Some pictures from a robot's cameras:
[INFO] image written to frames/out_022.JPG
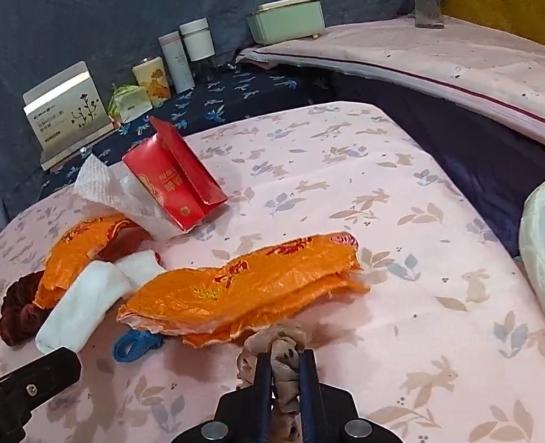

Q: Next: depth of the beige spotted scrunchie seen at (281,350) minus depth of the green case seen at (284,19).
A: Approximately -696 mm
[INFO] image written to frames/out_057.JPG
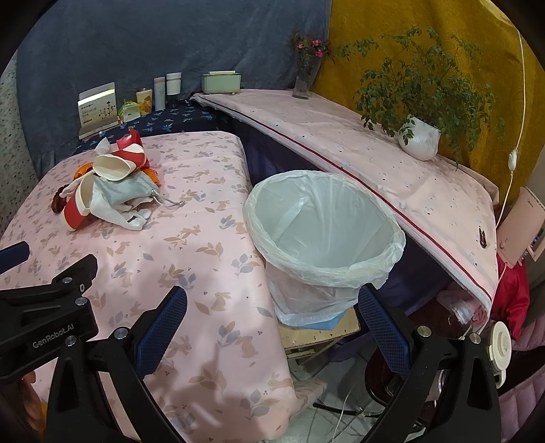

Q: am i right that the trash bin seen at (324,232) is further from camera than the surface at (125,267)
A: Yep
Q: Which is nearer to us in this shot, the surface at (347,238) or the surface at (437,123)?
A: The surface at (347,238)
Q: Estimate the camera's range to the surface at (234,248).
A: Approximately 262 mm
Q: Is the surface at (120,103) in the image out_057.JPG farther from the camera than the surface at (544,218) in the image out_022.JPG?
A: Yep
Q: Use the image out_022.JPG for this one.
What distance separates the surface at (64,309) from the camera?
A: Approximately 162 mm
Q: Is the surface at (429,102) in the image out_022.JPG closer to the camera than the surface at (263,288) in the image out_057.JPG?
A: Nope
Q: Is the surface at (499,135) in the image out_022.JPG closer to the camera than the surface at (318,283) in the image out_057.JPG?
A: Nope
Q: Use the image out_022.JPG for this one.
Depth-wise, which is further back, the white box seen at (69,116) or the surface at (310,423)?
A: The white box seen at (69,116)
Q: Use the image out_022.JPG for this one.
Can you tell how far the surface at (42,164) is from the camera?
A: Approximately 689 mm
